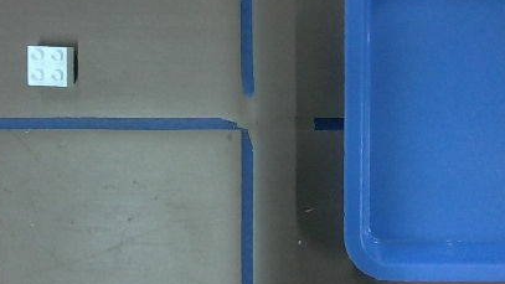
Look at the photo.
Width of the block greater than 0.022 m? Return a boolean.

True

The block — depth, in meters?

Estimated at 0.465 m.

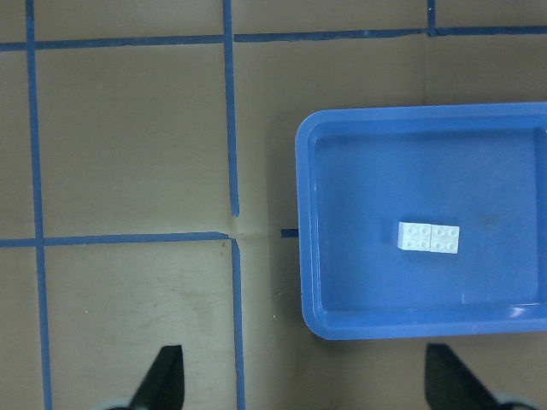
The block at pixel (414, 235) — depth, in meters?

Estimated at 0.465 m.

